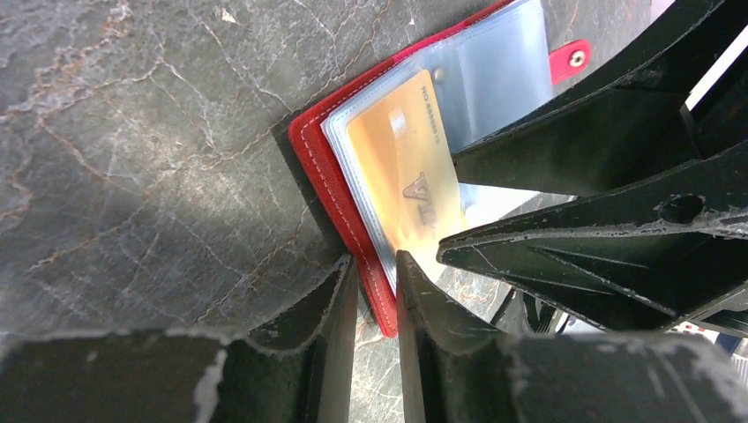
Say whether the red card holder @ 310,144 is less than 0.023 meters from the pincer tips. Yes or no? No
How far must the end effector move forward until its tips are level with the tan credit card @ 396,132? Moving straight along its axis, the tool tip reaches the level of the tan credit card @ 396,132 after 3.4 centimeters.
